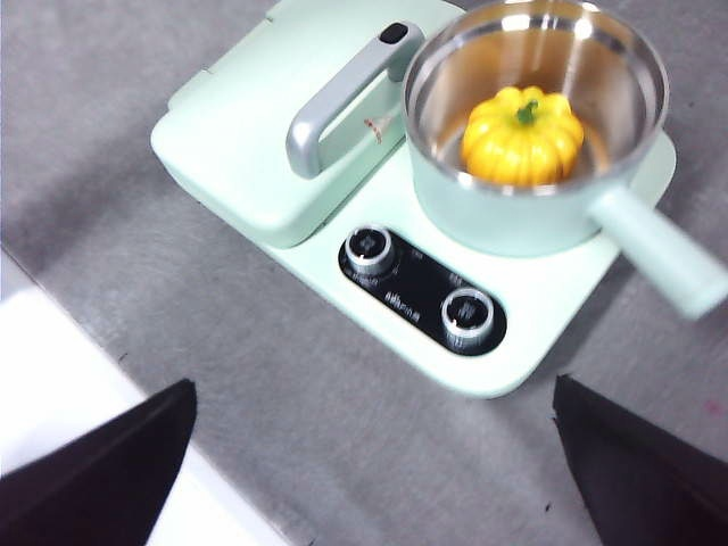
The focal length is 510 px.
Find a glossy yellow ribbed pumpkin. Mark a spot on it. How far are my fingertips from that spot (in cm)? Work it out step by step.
Where the fingertips would meet: at (377, 394), depth ~ 12.3 cm
Glossy yellow ribbed pumpkin: at (524, 135), depth ~ 33.6 cm
Forward = object depth - fingertip depth = 33.6 - 12.3 = 21.3 cm
Right of the fingertips ~ 9.8 cm
Down from the fingertips ~ -11.8 cm
Distance = sqrt(forward**2 + right**2 + down**2) = sqrt(21.3**2 + 9.8**2 + (-11.8)**2) = 26.2 cm
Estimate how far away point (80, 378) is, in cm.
43.1
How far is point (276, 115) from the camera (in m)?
0.40
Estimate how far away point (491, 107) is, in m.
0.35
